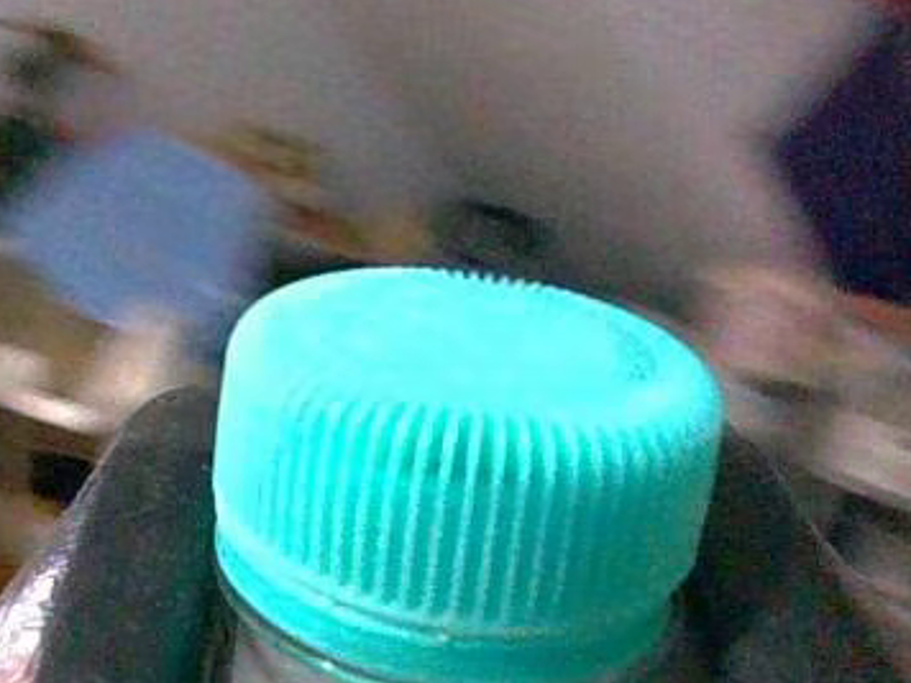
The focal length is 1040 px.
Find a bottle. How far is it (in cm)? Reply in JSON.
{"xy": [464, 464], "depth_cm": 5.7}
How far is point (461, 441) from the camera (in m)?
0.057
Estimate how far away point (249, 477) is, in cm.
6.2
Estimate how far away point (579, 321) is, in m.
0.071
